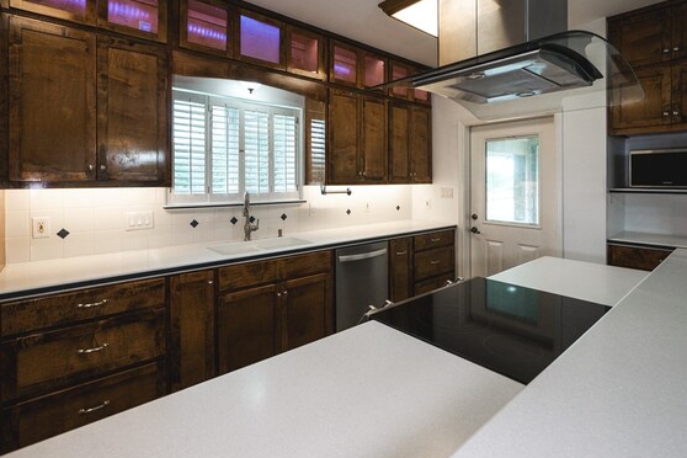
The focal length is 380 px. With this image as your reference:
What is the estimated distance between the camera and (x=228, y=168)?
111 inches

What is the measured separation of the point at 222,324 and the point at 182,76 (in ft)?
5.14

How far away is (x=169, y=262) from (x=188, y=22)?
1.53 metres

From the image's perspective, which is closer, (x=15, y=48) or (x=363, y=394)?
(x=363, y=394)

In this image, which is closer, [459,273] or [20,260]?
[20,260]

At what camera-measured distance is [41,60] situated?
1.88 m

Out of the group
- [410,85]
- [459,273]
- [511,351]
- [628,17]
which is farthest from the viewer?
[459,273]

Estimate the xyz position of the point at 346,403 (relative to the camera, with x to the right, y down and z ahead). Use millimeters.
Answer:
(6, 384, 830)

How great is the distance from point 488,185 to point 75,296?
3624 mm

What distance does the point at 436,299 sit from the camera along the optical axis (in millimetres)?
1606

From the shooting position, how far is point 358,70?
134 inches

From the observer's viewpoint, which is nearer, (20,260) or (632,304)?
(632,304)

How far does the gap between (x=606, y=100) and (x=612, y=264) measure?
1806 mm

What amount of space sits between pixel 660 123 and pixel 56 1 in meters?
3.96

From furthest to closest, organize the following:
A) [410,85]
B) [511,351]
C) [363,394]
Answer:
1. [410,85]
2. [511,351]
3. [363,394]

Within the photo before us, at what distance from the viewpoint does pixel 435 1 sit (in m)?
2.52

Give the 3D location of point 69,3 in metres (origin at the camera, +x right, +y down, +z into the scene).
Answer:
(-1.47, -1.21, 1.96)

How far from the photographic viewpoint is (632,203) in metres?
3.29

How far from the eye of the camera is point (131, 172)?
2.20 meters

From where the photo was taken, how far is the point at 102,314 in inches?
72.4

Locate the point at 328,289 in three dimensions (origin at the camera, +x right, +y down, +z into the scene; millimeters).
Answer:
(-117, 460, 2834)

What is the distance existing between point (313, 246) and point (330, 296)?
16.4 inches

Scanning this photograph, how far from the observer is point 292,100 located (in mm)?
2909
